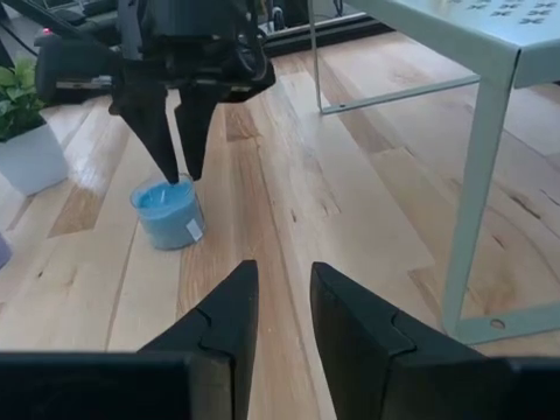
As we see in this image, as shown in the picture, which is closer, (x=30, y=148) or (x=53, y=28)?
(x=30, y=148)

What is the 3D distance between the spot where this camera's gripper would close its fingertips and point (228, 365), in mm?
53

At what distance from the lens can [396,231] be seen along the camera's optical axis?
28.8 cm

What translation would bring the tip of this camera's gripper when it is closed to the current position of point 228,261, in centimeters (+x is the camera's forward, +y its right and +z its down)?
(17.5, -4.1, 2.0)

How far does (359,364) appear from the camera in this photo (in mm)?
71

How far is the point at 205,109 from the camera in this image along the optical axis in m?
0.29

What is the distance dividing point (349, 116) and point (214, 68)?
8.15 inches

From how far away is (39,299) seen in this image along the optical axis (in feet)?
0.91

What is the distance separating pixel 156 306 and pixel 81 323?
0.06 m

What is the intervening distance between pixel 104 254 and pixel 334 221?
0.632 feet

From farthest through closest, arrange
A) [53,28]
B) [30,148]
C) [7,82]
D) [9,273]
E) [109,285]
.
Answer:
[53,28] > [30,148] > [7,82] > [9,273] > [109,285]

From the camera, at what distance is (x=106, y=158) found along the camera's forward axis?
17.93 inches

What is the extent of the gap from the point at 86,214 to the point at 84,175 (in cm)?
8.8

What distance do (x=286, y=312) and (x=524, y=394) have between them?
0.21 meters

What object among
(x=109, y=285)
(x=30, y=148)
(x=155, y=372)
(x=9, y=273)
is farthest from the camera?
(x=30, y=148)

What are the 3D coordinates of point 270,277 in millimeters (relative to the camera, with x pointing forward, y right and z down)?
(268, -8, 47)

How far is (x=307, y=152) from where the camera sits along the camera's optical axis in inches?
15.63

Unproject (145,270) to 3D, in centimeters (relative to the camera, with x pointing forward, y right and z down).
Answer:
(28.8, -10.5, 4.7)

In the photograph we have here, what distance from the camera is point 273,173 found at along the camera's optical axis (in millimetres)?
375

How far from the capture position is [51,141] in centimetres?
39.6

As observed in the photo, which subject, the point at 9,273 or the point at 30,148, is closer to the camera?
the point at 9,273

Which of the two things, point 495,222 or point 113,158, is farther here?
point 113,158

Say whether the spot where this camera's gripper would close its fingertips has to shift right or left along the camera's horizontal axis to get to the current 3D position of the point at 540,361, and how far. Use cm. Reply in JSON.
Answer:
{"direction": "right", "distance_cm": 2.3}

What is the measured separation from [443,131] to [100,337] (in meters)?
0.36

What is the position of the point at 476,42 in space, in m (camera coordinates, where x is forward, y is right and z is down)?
(0.134, 0.066, -0.057)

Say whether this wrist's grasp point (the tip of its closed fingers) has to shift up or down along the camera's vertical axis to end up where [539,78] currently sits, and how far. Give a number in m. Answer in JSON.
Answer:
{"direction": "up", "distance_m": 0.059}

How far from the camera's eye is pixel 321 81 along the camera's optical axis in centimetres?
55.1
